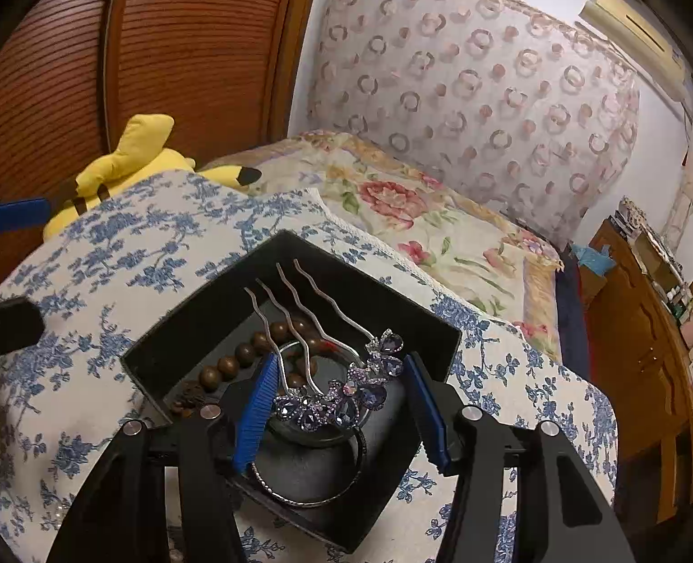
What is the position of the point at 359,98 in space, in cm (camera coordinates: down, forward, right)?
(-130.8, 167.1, 9.7)

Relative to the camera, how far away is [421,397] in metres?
0.089

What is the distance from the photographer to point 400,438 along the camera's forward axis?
0.123 meters

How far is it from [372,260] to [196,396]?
7.43 inches

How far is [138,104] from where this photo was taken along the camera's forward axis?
497 mm

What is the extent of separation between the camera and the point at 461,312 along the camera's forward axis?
0.237 meters

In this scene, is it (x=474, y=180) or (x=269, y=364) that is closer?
(x=269, y=364)

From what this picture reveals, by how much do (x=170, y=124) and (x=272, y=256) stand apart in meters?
0.528

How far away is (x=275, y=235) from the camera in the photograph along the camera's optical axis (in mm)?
168

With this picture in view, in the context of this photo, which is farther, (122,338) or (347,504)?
(122,338)

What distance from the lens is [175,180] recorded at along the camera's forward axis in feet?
0.989

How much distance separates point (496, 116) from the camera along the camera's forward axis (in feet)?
4.436

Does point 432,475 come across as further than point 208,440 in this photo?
Yes

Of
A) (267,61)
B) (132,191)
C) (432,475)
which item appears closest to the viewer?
(432,475)

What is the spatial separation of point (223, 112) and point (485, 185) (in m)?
1.647

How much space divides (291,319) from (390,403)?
0.087 meters

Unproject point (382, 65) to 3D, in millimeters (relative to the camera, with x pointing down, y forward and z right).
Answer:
(-1467, 1452, 250)

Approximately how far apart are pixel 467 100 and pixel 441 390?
1917 millimetres

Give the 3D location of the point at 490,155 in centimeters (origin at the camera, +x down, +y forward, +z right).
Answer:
(-83.7, 153.1, 95.3)

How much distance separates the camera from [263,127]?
108.0cm

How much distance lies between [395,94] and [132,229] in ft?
6.194

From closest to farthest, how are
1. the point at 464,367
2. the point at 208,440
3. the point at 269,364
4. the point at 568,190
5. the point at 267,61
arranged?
the point at 208,440 → the point at 269,364 → the point at 464,367 → the point at 267,61 → the point at 568,190

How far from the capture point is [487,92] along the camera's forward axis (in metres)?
1.290
